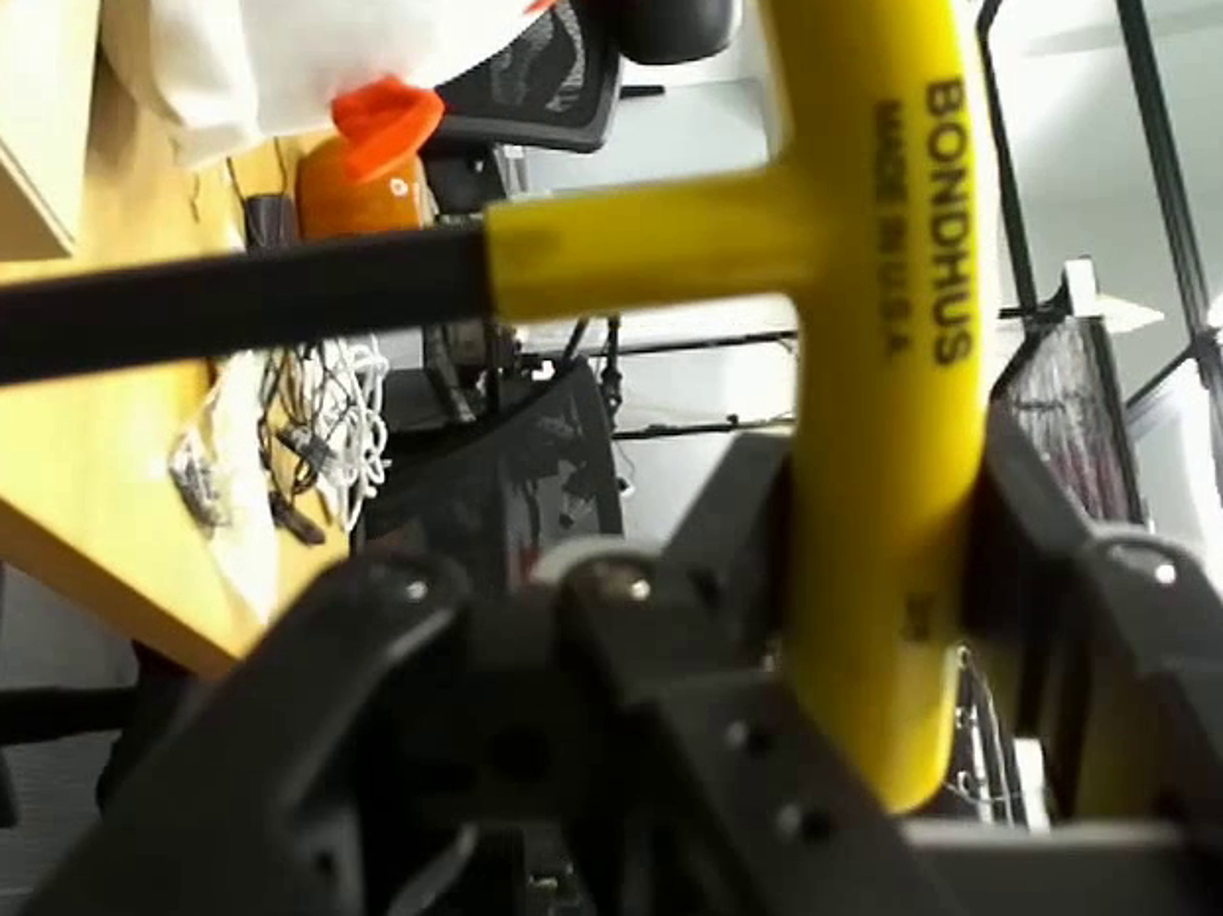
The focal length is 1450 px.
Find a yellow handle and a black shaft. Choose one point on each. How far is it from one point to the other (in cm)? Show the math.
Yellow handle: pixel (843, 229), depth ≈ 12.0 cm
Black shaft: pixel (327, 294), depth ≈ 12.6 cm
Difference in the image plane ≈ 4.4 cm
Depth difference = 12.6 − 12.0 = 0.6 cm
Distance = √(difference in the image plane² + depth difference²) = √(4.4² + 0.6²) = 4.4 cm
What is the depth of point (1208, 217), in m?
5.07
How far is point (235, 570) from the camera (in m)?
0.76
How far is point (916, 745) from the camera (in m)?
0.10
